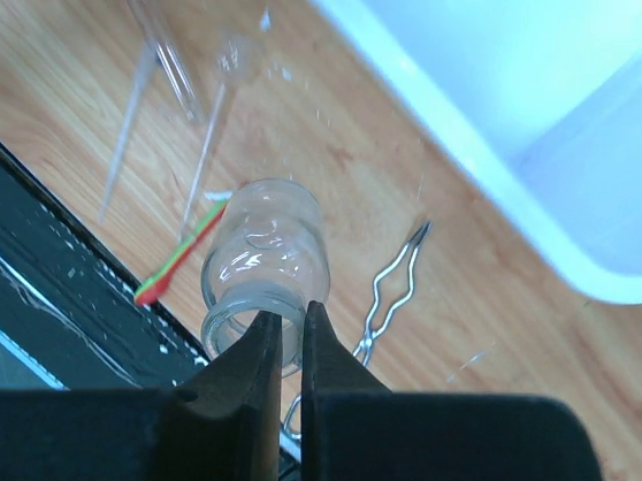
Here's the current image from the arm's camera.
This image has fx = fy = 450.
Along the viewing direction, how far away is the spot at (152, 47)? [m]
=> 0.348 m
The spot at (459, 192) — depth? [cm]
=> 36.9 cm
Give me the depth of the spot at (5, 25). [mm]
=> 346 mm
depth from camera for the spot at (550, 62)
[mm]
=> 345 mm
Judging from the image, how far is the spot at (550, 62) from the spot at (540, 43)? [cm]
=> 1.7 cm
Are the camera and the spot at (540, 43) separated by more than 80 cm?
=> no
